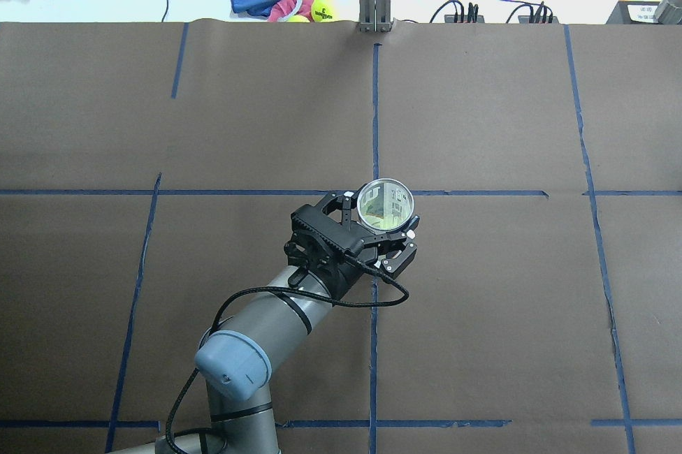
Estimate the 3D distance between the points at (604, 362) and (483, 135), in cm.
46.2
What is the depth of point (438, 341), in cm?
79.9
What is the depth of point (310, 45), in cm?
102.0
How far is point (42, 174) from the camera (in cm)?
90.0
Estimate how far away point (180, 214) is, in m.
0.879
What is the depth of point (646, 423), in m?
0.761
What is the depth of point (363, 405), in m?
0.764
